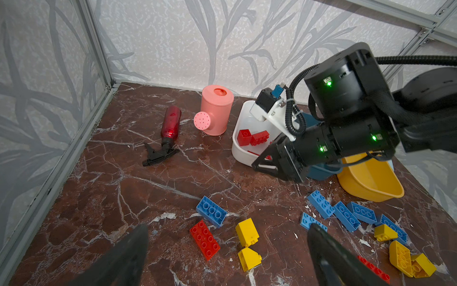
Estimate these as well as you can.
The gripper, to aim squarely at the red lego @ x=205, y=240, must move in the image down.
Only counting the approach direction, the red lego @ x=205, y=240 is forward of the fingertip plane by 14.2 cm.
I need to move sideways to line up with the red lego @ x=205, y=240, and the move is 4.1 cm to the left.
